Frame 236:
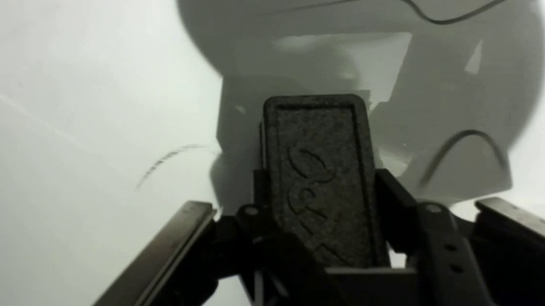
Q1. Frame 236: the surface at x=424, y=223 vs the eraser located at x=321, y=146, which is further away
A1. The eraser located at x=321, y=146

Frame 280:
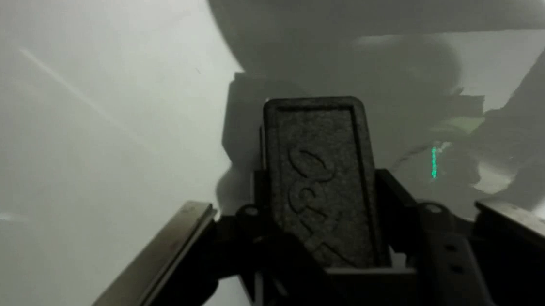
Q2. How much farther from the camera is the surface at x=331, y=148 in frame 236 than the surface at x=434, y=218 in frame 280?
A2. 38 millimetres

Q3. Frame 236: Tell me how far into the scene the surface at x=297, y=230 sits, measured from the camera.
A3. ~145 millimetres

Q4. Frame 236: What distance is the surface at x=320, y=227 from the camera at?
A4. ~146 millimetres

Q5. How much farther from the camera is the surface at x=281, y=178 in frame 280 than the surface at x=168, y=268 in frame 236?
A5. 60 millimetres

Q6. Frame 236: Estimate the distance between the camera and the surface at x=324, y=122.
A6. ~165 millimetres

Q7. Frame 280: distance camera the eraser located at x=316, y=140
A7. ~161 millimetres

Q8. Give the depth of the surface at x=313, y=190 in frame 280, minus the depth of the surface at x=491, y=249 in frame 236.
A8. 34 millimetres

